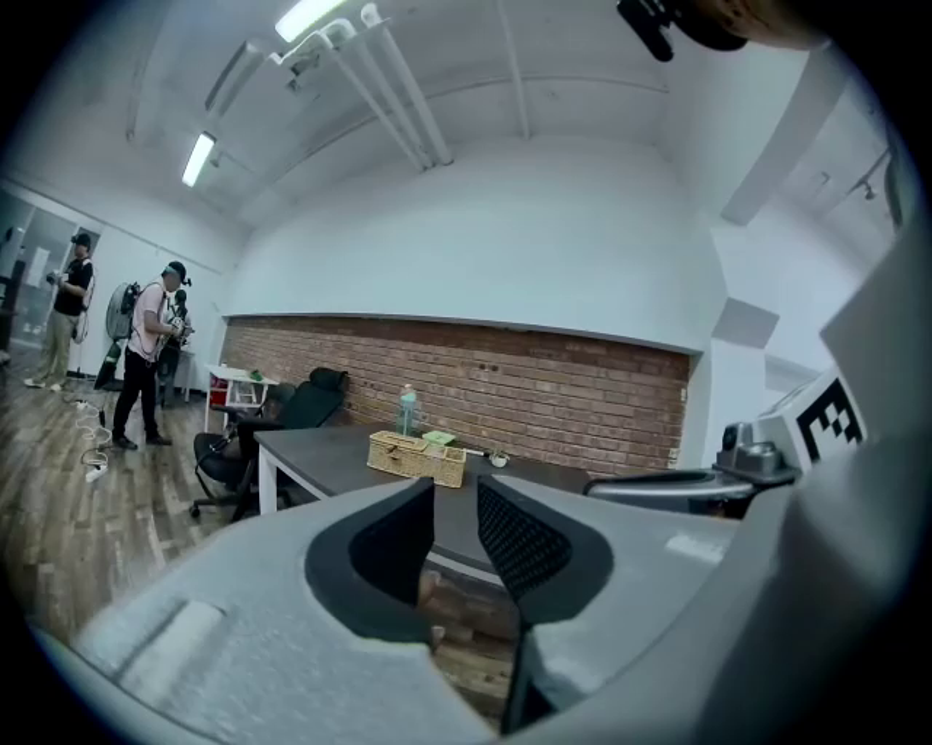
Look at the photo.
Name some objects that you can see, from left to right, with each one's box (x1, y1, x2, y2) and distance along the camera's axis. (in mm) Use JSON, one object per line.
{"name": "wicker basket", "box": [367, 431, 466, 487], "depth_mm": 646}
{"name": "clear plastic bottle", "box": [396, 384, 416, 437], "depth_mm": 1099}

